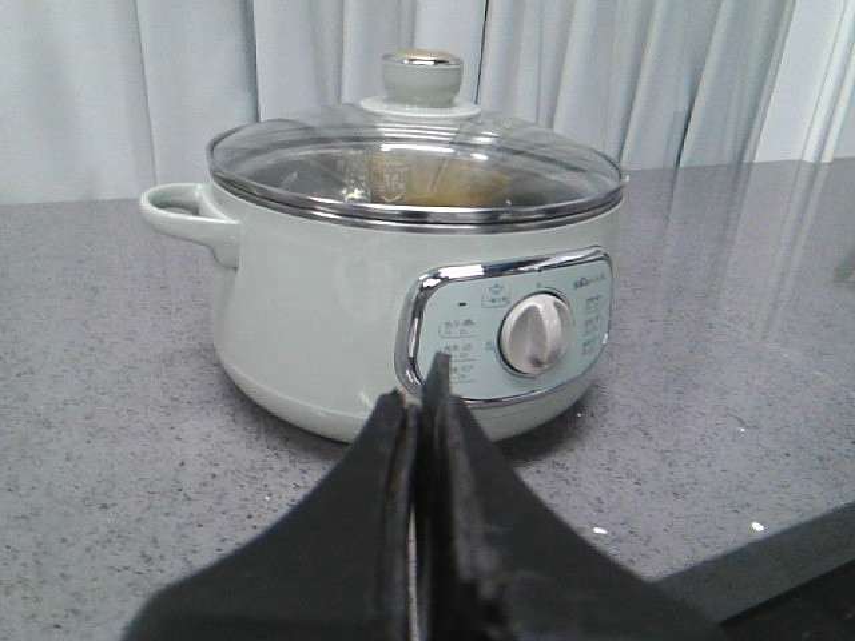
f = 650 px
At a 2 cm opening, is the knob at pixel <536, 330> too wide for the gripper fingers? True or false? true
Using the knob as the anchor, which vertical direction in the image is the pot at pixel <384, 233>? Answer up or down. up
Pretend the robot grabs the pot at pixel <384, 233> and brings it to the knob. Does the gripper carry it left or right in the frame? right
